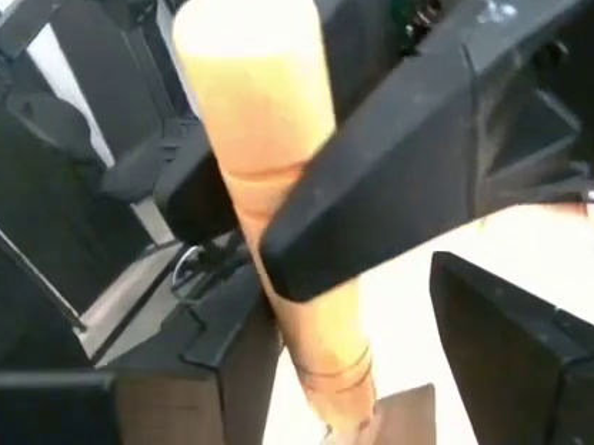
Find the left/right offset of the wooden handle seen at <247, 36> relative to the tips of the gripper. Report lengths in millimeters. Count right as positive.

-19

